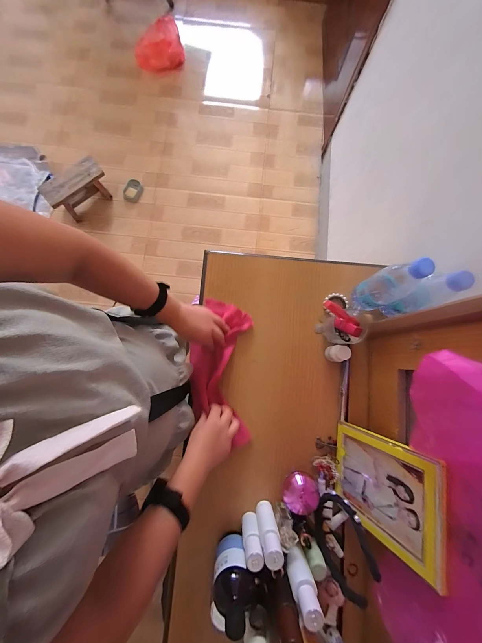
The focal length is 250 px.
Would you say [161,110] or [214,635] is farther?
[161,110]

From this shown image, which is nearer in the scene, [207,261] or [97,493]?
[97,493]

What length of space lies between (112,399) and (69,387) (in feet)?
0.149

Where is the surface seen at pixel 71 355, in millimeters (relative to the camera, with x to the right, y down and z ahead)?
(-139, 28, 208)

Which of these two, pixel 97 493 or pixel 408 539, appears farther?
pixel 408 539

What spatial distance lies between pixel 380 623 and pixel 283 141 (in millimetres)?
1928

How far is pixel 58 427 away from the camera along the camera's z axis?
0.192 m

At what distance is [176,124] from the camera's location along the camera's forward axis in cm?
150.3

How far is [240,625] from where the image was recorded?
37.3cm

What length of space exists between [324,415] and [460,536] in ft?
0.922

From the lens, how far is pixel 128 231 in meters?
1.365

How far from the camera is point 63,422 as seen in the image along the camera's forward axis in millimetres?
195

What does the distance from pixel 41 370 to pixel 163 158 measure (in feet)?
5.346

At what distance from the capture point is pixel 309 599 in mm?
399

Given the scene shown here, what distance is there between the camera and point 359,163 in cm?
92.8

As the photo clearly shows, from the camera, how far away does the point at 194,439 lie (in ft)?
1.530

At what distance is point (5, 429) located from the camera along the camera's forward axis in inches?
6.31

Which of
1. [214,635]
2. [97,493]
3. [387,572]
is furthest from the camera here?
[214,635]

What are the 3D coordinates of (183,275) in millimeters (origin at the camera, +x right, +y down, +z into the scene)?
(-304, -242, 1330)

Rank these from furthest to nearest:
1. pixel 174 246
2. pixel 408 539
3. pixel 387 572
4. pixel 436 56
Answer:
pixel 174 246 > pixel 436 56 > pixel 387 572 > pixel 408 539

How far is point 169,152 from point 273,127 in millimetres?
631

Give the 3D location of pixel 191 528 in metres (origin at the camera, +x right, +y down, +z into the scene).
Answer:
(-0.104, 0.433, 0.531)

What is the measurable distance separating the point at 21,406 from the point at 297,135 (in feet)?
5.979
